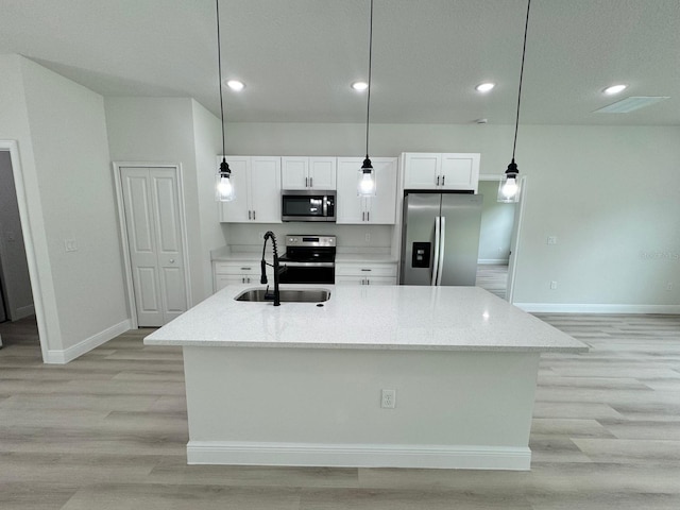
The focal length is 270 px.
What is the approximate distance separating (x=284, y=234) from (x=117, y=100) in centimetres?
243

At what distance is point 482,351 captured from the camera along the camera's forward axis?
137 cm

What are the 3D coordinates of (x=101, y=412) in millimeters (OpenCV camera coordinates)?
(-1782, 1179, 2037)

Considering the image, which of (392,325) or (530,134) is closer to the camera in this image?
(392,325)

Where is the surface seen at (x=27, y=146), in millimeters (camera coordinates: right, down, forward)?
(-2752, -958, 2398)

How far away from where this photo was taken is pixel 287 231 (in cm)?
408

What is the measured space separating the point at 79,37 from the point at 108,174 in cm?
152

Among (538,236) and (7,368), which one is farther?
(538,236)

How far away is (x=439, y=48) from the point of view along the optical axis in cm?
209

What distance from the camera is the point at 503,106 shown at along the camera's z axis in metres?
3.19

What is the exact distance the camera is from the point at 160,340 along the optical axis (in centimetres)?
132

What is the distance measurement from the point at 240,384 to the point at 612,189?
17.8 feet

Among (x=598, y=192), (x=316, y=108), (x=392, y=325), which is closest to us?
(x=392, y=325)

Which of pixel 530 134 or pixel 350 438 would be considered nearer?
pixel 350 438

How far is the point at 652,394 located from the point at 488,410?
1936mm

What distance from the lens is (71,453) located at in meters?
1.70

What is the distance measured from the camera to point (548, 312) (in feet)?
13.8

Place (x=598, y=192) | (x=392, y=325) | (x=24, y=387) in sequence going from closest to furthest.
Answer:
(x=392, y=325) → (x=24, y=387) → (x=598, y=192)

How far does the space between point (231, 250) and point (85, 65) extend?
8.00 feet

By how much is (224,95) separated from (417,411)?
3453mm

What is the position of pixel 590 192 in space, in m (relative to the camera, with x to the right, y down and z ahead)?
(3.67, -0.91, 4.00)

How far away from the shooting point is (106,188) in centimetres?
314

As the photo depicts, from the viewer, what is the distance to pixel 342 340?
137 centimetres
